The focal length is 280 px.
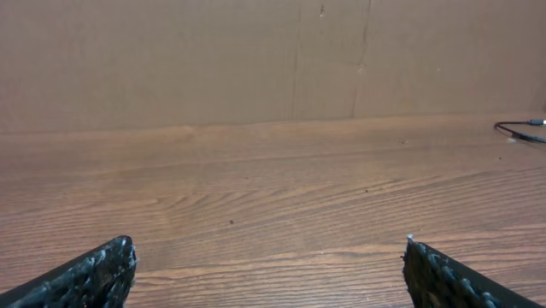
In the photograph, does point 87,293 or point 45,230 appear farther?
point 45,230

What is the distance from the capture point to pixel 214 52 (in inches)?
21.72

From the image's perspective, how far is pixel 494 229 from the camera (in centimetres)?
34.4

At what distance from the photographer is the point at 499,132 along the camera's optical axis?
60.1cm

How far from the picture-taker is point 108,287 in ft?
0.266

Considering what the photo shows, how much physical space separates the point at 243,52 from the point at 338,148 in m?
0.269

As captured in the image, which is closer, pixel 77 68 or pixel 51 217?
pixel 51 217

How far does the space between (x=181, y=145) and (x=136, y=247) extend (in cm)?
24.5

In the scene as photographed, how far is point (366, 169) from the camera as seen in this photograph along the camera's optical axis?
1.513 feet

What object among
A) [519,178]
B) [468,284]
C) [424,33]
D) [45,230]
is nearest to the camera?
[468,284]

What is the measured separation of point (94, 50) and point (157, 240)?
16.00 inches

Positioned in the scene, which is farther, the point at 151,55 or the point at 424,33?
the point at 424,33

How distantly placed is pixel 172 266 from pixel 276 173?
212 millimetres

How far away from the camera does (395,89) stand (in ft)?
2.133

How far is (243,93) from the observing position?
0.599 meters

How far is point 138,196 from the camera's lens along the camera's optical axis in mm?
391

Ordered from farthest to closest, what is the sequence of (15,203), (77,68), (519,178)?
(77,68), (519,178), (15,203)

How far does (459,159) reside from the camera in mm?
494

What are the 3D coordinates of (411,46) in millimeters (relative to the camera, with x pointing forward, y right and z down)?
(607, 306, -237)

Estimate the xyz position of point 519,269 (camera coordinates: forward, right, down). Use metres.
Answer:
(0.294, 0.265, 0.124)

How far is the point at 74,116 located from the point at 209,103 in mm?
274

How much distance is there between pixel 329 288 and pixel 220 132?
39.2cm

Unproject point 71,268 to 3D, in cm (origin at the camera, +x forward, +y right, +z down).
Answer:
(6.7, -4.9, 2.8)
